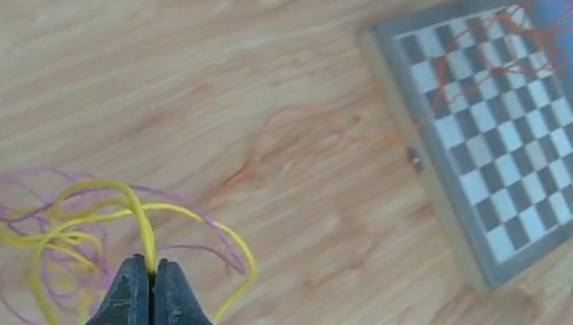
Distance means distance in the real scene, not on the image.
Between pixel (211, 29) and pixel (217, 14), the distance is 2 cm.
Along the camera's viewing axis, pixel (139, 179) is 50 cm out.
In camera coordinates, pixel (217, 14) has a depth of 60 cm.
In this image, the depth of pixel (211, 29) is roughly 59 cm.
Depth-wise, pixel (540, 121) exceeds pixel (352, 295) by 21 cm.
